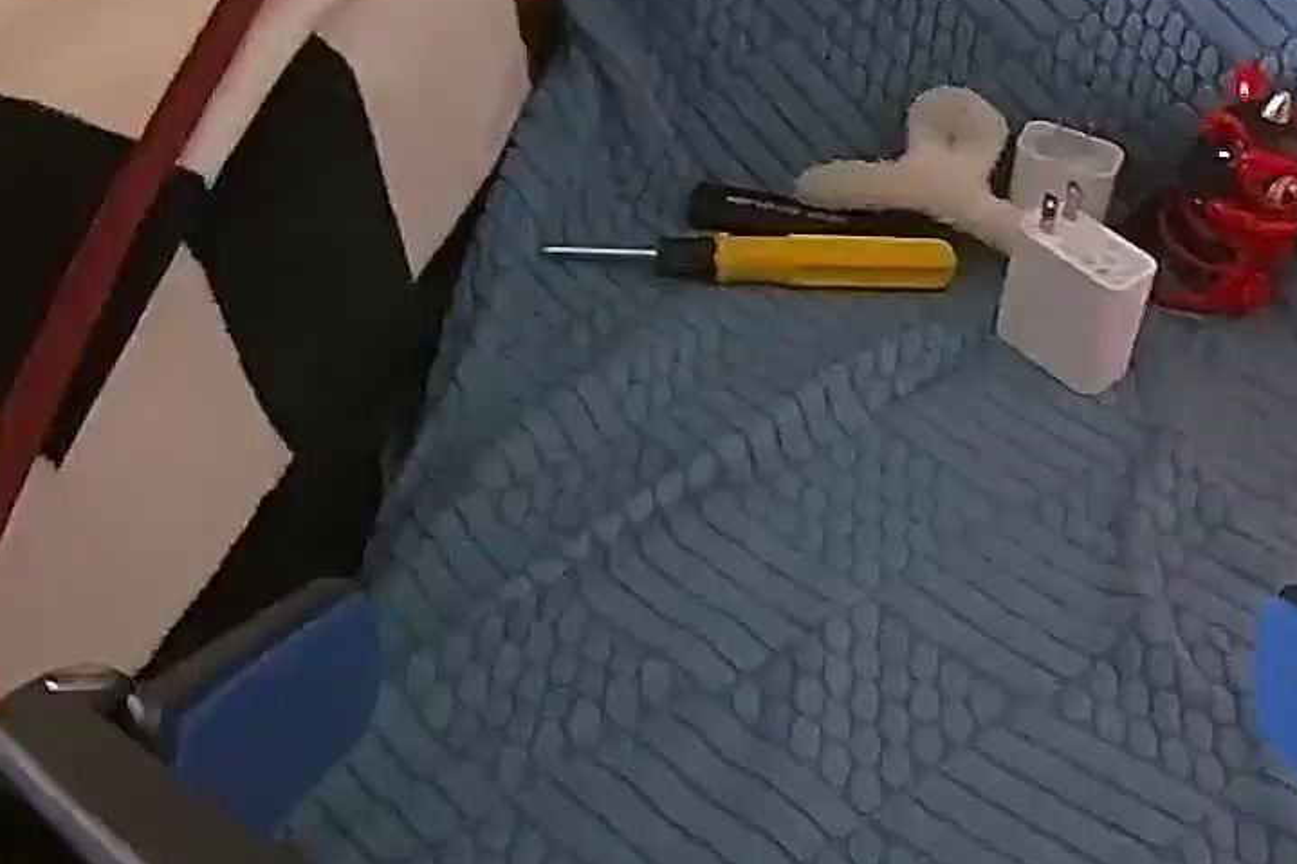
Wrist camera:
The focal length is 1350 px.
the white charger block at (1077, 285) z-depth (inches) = 19.5
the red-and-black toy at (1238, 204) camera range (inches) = 20.9
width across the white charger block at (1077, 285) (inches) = 2.2
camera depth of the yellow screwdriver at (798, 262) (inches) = 21.2
